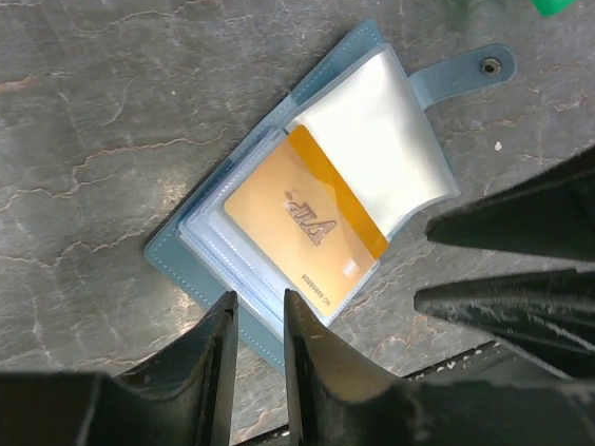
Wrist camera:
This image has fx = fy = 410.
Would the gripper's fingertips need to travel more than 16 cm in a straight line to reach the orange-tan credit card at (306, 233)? no
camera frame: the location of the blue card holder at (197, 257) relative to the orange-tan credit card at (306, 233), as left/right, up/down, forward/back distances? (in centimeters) 5.1 cm left / 1.2 cm down / 1.2 cm back
